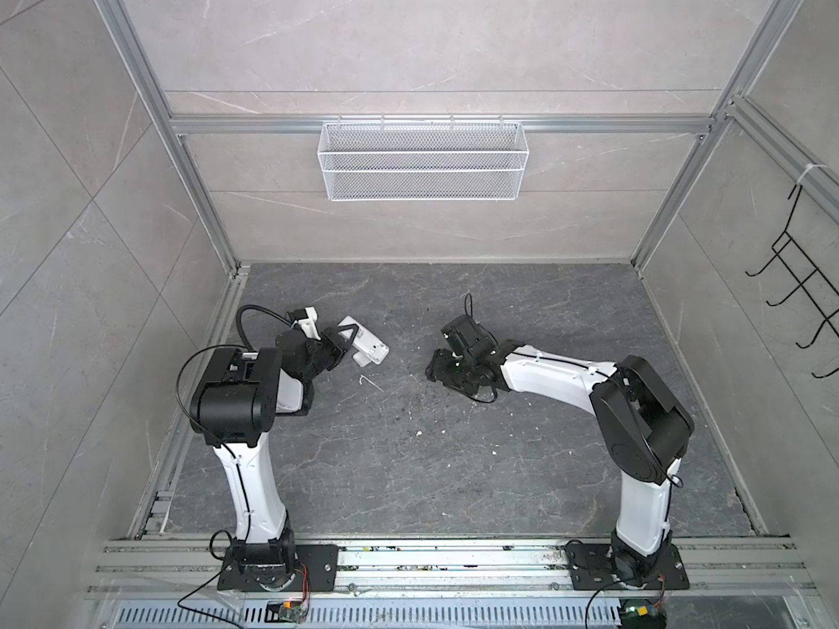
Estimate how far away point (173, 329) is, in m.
1.005
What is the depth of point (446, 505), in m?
0.820
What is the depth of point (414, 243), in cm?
121.1
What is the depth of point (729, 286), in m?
0.947
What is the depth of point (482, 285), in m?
1.180
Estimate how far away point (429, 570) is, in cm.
76.2
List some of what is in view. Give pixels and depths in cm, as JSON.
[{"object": "white wire mesh basket", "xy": [475, 165], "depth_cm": 90.2}, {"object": "aluminium mounting rail", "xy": [720, 567], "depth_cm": 76.7}]
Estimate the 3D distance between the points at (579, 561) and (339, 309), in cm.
75.8
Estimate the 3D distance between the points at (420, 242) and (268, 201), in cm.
41.7
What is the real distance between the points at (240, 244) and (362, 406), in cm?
61.3
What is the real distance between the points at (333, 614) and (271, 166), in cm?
92.9
